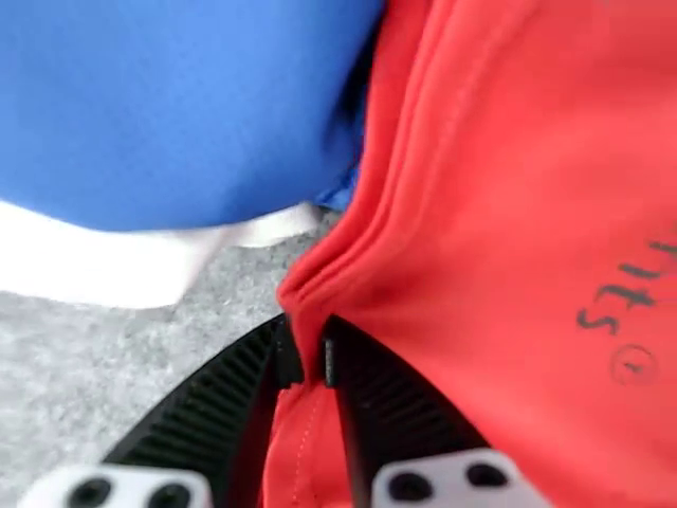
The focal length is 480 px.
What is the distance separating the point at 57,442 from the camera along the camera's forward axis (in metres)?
0.15

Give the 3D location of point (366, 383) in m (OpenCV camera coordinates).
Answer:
(0.008, 0.027, 0.097)

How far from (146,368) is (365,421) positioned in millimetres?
80

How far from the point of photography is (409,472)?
0.07m

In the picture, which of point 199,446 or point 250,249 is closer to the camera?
point 199,446

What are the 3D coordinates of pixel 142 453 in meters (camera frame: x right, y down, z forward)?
(-0.031, 0.034, 0.080)

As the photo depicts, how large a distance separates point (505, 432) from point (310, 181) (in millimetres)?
106

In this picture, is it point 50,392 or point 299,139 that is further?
point 50,392

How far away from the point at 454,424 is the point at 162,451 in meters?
0.05

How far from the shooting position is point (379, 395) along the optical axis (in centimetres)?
9.3

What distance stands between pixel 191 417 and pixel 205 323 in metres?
0.05

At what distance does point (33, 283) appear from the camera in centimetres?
8.4

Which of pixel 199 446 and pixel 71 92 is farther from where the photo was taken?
pixel 199 446

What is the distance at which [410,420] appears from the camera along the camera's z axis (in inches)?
3.41

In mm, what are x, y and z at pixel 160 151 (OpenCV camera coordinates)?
(-22, -13, 64)

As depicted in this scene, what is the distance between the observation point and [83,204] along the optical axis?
0.221ft

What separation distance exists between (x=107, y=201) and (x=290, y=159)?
1.03 inches

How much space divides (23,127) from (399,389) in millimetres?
76

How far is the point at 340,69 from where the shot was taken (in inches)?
2.61

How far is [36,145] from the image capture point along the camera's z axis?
6.2 centimetres

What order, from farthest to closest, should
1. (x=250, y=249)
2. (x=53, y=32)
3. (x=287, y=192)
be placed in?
(x=250, y=249) > (x=287, y=192) > (x=53, y=32)

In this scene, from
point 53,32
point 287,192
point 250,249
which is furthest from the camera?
point 250,249

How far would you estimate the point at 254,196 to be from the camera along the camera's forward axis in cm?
7.3
